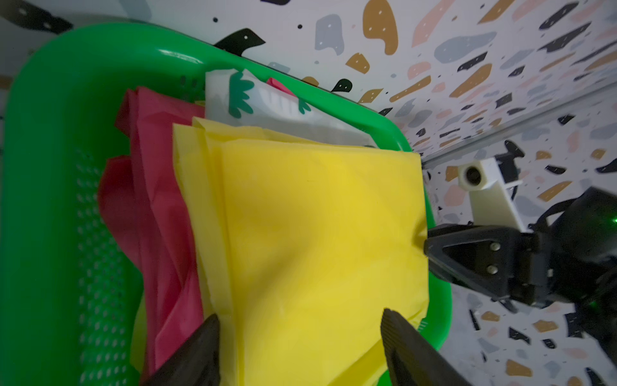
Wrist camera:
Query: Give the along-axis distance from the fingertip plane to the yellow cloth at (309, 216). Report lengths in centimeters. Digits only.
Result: 5.2
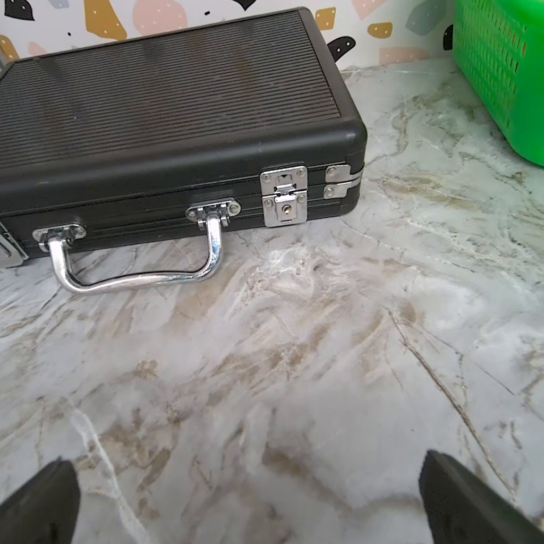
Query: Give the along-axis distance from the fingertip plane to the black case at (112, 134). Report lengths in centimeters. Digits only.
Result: 18.3
